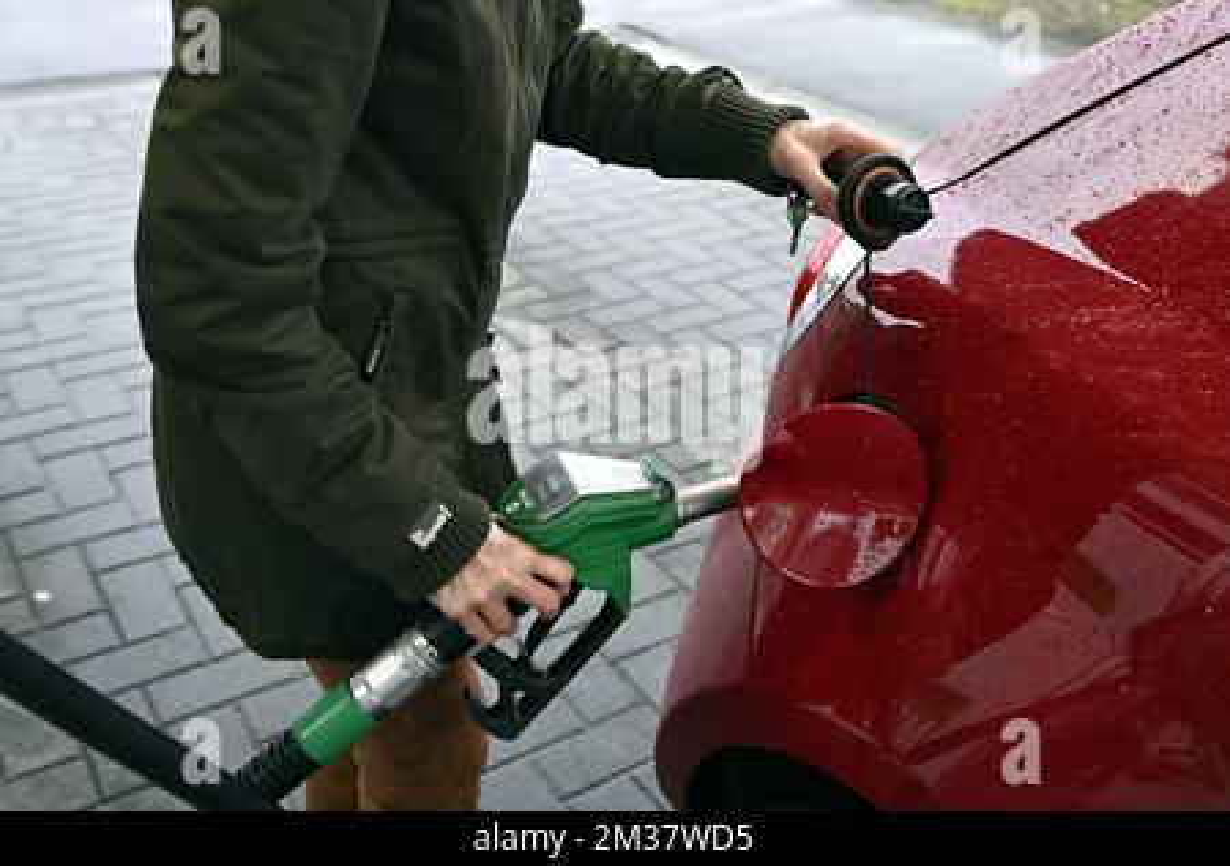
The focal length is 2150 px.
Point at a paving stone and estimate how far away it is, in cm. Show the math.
Pixel: (217, 684)
Opposite edges: (154, 700), (291, 665)
Apparent size = √((291 − 154)² + (700 − 665)²) = 141 px
Real size ≈ 17.2 cm
Depth = focal length × real size ÷ apparent size = 2150 × 17.2 ÷ 141 = 262.3 cm
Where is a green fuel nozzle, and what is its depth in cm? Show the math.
Pixel: (523, 684)
Opposite edges: (266, 793), (736, 476)
Apparent size = √((736 − 266)² + (793 − 476)²) = 567 px
Real size ≈ 44.8 cm
Depth = focal length × real size ÷ apparent size = 2150 × 44.8 ÷ 567 = 169.9 cm
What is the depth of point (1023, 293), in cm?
163.8
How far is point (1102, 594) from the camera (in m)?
1.51
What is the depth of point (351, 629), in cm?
178.3
